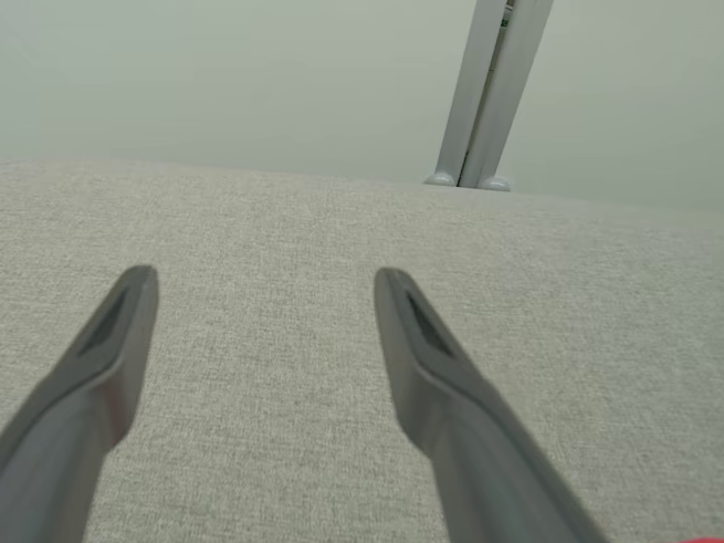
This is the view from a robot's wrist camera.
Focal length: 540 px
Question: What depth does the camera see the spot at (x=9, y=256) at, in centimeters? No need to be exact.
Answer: 26 cm or so.

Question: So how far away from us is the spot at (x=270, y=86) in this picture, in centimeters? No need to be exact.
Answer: 65 cm from the camera.

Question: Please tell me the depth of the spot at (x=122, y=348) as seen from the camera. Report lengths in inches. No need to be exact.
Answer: 3 in or so.

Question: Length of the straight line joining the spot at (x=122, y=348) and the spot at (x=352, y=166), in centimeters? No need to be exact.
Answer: ~66 cm

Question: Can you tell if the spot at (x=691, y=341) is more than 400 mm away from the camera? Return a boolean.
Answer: false

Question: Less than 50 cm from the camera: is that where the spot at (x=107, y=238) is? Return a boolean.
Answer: true

